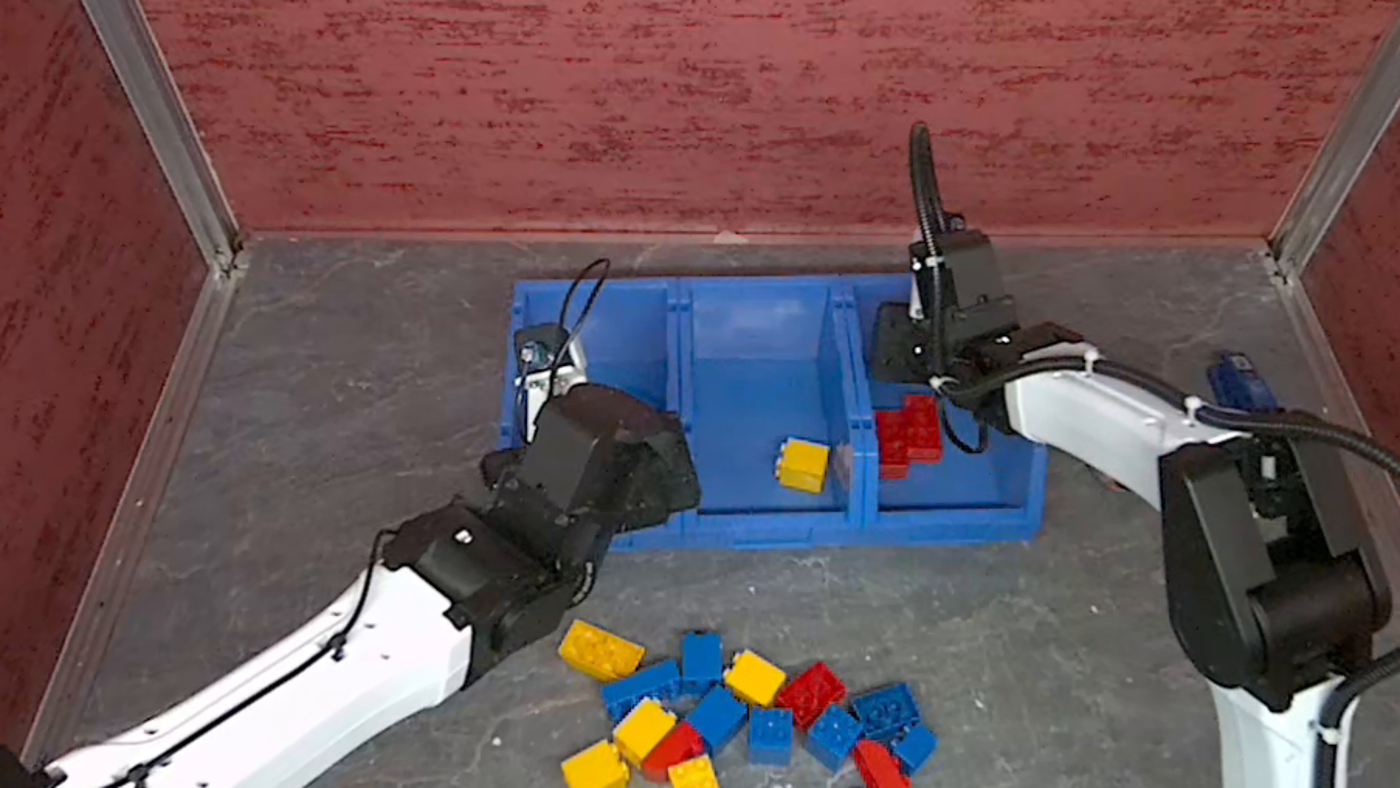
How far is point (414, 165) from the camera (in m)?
1.196
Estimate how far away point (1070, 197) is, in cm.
122.2
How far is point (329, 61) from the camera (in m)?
1.100
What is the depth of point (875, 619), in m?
0.961
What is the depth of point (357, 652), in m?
0.518
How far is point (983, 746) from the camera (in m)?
0.894
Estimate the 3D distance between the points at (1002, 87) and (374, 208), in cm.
68.1
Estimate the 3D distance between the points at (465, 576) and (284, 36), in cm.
71.3
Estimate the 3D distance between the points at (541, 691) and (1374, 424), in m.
0.866
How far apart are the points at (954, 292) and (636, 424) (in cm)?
30.8
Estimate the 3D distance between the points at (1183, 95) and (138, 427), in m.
1.096
